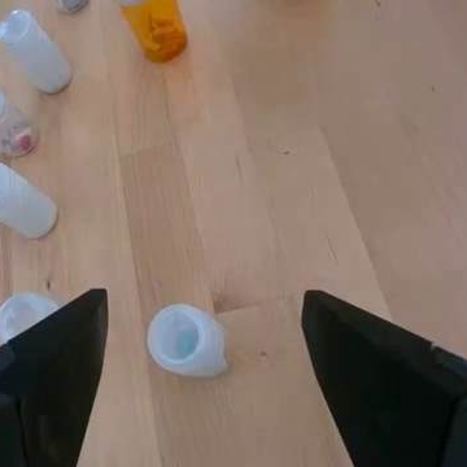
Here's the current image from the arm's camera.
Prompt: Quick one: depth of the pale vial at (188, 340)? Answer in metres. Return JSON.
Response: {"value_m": 0.199}

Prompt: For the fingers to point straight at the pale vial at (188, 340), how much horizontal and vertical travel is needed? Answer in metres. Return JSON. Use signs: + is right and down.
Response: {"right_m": -0.002, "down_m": 0.062}

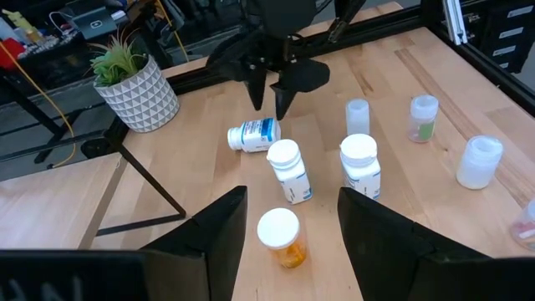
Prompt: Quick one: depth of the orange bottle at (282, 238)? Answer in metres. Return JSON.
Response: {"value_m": 0.277}

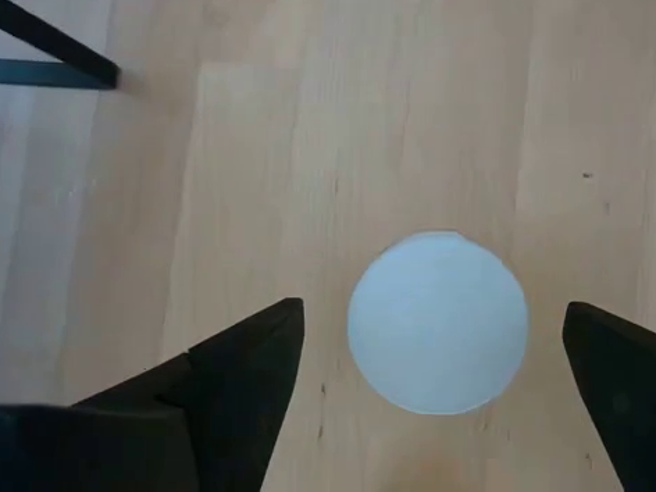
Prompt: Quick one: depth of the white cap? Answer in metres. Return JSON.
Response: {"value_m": 0.112}

